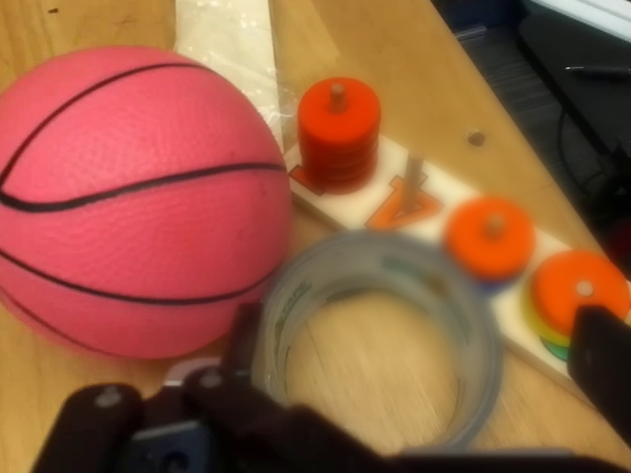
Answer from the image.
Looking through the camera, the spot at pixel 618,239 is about 58.4 centimeters away.
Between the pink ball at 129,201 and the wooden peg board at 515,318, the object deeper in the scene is the wooden peg board.
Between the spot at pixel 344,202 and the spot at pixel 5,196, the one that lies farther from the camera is the spot at pixel 344,202.
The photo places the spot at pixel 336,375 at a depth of 24.9 centimeters.
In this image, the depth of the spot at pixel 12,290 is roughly 17.9 centimeters.
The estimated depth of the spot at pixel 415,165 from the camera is 23.8 centimeters.
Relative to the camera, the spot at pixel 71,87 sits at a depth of 17.2 centimeters.
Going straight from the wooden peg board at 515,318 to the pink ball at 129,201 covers 16.5 centimeters.
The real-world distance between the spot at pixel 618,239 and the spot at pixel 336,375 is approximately 45.3 centimeters.
